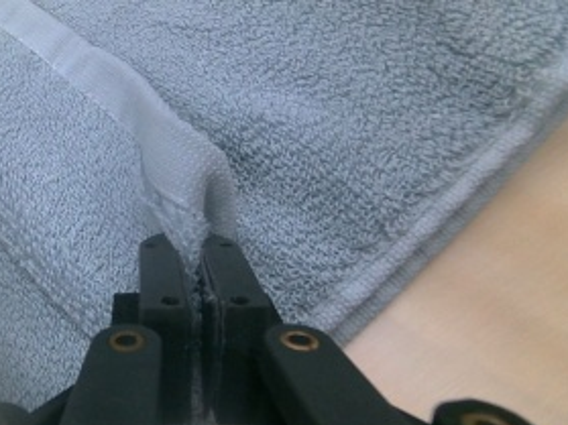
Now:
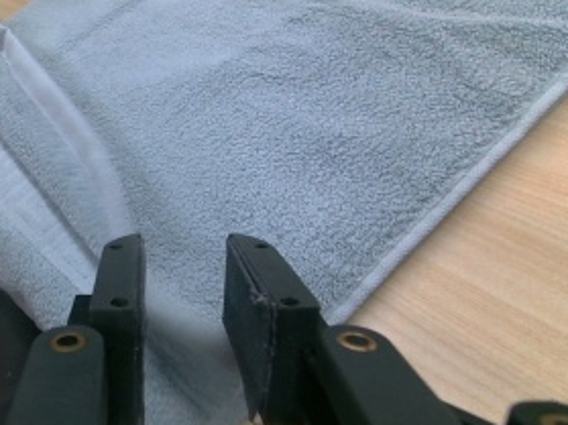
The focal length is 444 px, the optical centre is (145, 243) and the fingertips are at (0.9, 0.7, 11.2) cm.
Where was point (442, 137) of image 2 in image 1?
[404, 141]
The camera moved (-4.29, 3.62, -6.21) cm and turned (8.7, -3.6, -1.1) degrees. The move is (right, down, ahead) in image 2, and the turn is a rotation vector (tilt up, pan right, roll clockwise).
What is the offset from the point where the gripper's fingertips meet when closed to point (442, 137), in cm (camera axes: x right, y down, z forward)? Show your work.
In image 1: (404, 141)
Lens distortion: small
With the camera's turn undone = (404, 141) rotated by (-8.7, 3.6, 1.1) degrees = (438, 213)
Shift in y = 213 - 137 = 76 px
Pixels from centre = 213 - 243 = -30 px
Depth = (focal length * move down - pixels from centre * move ahead) / shift = (444 * 3.62 - (-30) * (-6.21)) / 76 = (1607.28 - 186.3) / 76 = 1420.98 / 76 = 18.7 cm
Right of the camera = (x - centre x) * depth / focal length = (442 - 145) * 18.7 / 444 = 12.5 cm
Down from the camera = (y - centre y) * depth / focal length = (137 - 243) * 18.7 / 444 = -4.5 cm
Offset = (right, down, depth) - fingertips = (12.5, -4.5, 18.7) - (0.9, 0.7, 11.2) = (11.6, -5.2, 7.5) cm
If I closed now, would that point be between the fingertips? no
